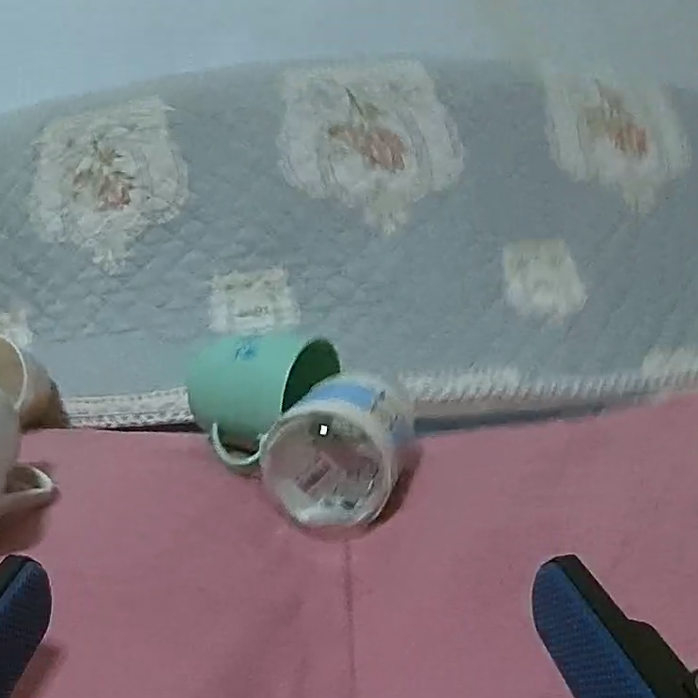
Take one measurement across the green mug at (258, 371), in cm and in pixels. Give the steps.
True size ≈ 9.9 cm
Edge pixels: (200, 425), (298, 334)
Size in the image = √((298 - 200)² + (425 - 334)²) = 134 px
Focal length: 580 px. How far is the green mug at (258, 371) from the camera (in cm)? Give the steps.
Depth = focal length × true size / size in the image = 580 × 9.9 / 134 = 42.9 cm
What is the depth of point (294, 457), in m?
0.347
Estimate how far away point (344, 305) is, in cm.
55.9
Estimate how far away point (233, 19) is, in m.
0.620
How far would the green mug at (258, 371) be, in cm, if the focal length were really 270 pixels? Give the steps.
Depth = focal length × true size / size in the image = 270 × 9.9 / 134 = 19.9 cm
